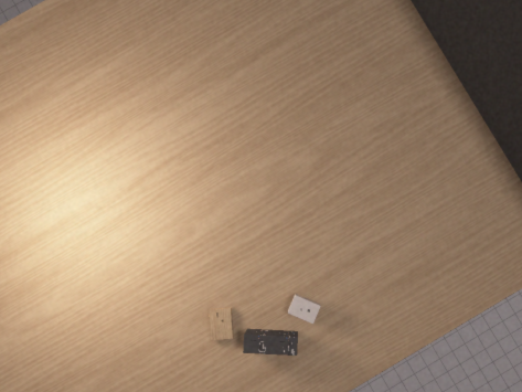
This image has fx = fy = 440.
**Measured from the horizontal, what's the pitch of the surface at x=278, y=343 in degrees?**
about 0 degrees

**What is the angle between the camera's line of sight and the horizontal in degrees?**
about 82 degrees

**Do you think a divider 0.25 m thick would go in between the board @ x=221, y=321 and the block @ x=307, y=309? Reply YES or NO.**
NO

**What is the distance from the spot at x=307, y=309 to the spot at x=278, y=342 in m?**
about 0.10 m

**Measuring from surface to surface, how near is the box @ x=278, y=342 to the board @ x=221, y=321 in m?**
about 0.03 m

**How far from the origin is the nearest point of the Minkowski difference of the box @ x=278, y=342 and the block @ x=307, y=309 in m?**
about 0.03 m

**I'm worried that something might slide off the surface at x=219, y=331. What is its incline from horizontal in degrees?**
about 0 degrees

